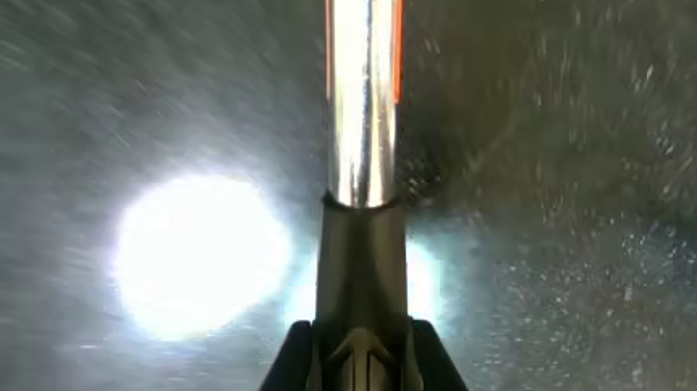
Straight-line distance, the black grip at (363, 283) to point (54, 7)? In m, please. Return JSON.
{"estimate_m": 0.134}

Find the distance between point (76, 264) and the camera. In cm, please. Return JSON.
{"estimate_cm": 16.9}

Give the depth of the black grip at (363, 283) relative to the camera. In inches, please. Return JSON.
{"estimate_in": 3.3}

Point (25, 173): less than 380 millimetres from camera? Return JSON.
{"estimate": true}

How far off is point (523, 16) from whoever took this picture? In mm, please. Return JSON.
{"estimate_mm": 150}

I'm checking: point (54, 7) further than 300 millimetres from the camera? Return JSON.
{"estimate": false}

